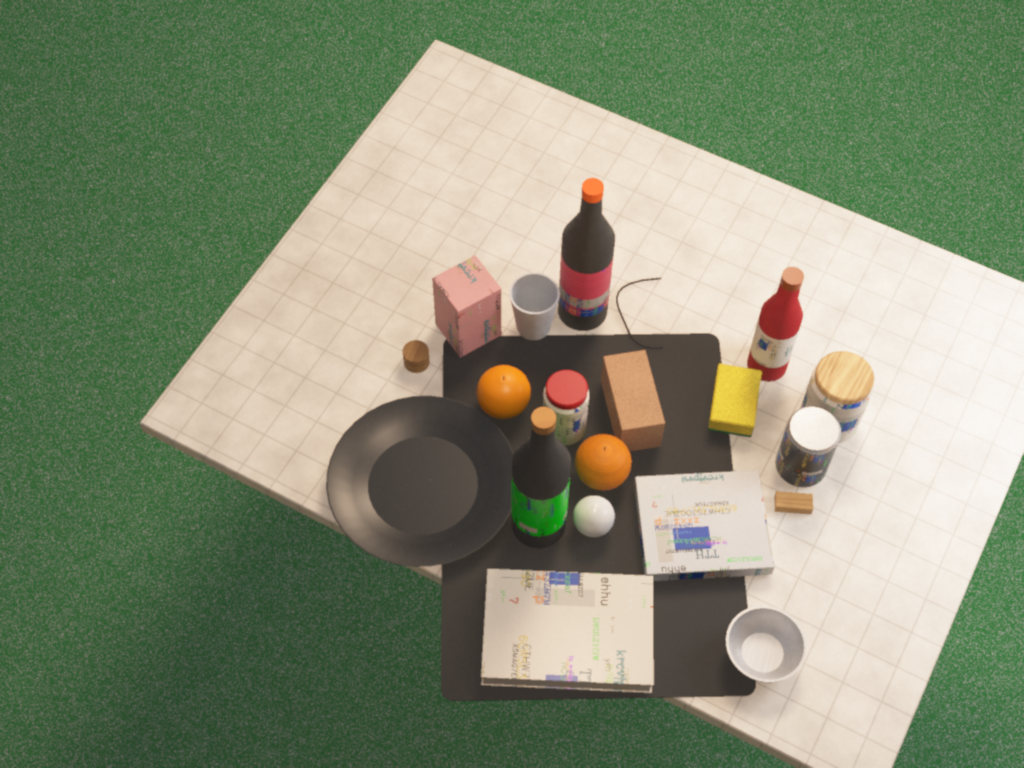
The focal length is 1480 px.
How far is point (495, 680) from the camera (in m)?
1.934
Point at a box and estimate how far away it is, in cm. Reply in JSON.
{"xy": [632, 400], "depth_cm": 208.9}
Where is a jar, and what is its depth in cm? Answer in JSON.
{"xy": [841, 389], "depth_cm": 203.7}
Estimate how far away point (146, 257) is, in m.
3.216
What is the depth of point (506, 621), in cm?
196.0
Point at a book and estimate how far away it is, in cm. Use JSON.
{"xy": [568, 631], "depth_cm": 195.3}
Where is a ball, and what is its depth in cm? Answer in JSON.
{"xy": [593, 516], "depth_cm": 201.4}
